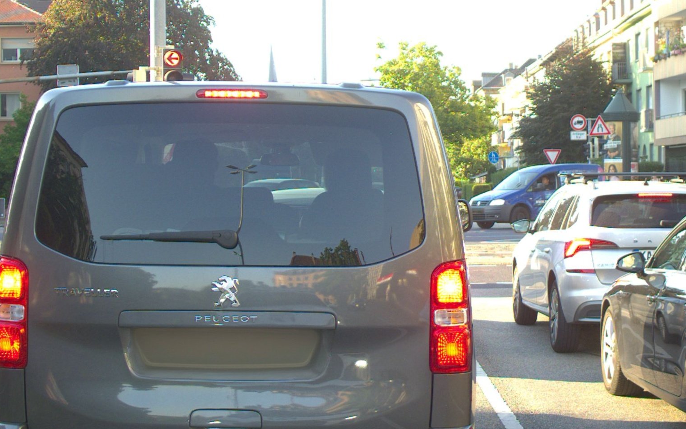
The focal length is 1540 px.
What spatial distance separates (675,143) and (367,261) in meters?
68.6

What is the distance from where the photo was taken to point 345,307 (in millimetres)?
5501

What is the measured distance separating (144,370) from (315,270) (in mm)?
711

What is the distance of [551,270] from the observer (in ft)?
48.4

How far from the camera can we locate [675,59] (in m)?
71.9

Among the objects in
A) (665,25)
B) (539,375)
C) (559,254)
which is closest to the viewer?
(539,375)

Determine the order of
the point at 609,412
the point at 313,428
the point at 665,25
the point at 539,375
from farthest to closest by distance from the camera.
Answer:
1. the point at 665,25
2. the point at 539,375
3. the point at 609,412
4. the point at 313,428

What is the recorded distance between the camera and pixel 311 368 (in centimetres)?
552

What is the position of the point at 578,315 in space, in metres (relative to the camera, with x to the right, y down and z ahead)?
(2.03, 0.87, 13.31)

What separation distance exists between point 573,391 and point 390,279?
20.5ft

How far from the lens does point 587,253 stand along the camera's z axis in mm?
13392

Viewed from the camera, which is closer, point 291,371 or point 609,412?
point 291,371

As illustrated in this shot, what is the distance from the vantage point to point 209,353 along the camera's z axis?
5.50 meters

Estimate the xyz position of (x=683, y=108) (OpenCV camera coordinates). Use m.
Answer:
(16.22, -4.99, 73.26)

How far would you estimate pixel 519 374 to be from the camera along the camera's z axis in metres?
12.2

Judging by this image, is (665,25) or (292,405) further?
(665,25)

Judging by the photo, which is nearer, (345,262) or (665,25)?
(345,262)

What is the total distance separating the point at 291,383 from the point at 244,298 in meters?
0.34

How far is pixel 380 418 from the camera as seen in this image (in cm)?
552

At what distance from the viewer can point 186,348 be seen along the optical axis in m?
5.50

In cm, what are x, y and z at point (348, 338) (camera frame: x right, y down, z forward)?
(2, 44, 548)

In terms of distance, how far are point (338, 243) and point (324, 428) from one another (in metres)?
0.66

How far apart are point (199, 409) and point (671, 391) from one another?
14.6ft
